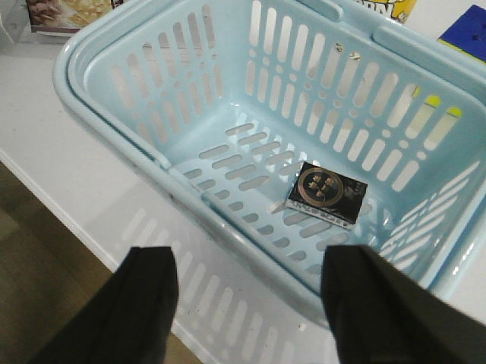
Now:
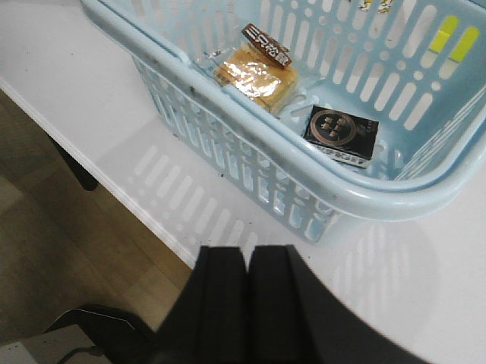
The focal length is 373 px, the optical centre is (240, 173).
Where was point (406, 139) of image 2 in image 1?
[395, 199]
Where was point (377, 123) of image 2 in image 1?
[365, 185]
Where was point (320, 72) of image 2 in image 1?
[308, 131]
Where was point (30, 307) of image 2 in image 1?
[26, 341]
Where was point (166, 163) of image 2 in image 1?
[155, 227]
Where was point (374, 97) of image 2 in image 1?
[361, 158]
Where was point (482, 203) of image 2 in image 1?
[472, 265]
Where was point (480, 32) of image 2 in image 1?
[462, 113]
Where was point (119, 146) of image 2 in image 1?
[107, 210]
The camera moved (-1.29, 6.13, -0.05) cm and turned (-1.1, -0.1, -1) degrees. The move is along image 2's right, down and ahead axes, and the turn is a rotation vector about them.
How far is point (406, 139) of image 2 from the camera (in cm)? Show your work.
In image 1: (395, 199)
Lens distortion: small
With the camera's turn undone = (395, 199) rotated by (1.1, 0.1, 1) degrees = (395, 195)
Disparity in y = 195 − 139 = 56 px
Pixels from centre = 195 − 173 = 22 px
Depth = (focal length × move down − pixels from centre × move ahead) / disparity = (373 × 6.13 − 22 × (-0.05)) / 56 = (2286.49 − (-1.1)) / 56 = 2287.59 / 56 = 40.8 cm
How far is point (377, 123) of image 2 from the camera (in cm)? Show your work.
In image 1: (365, 185)
Lens distortion: small
With the camera's turn undone = (365, 185) rotated by (1.1, 0.1, 1) degrees = (365, 180)
Disparity in y = 180 − 123 = 57 px
Pixels from centre = 180 − 173 = 7 px
Depth = (focal length × move down − pixels from centre × move ahead) / disparity = (373 × 6.13 − 7 × (-0.05)) / 57 = (2286.49 − (-0.35)) / 57 = 2286.84 / 57 = 40.1 cm
